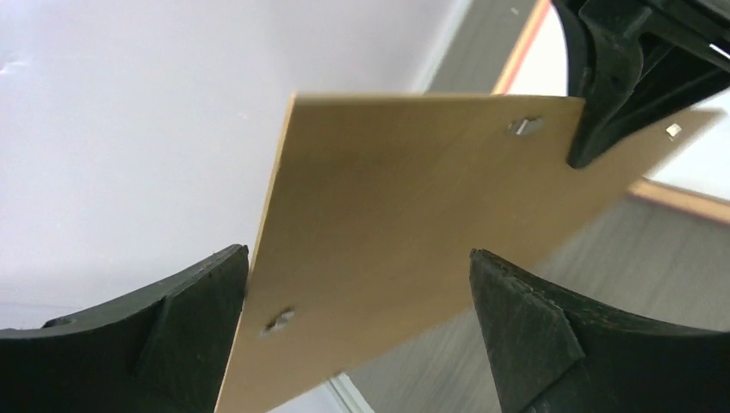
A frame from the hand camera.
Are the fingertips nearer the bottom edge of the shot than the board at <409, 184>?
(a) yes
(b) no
a
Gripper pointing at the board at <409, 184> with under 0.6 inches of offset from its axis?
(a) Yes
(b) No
b
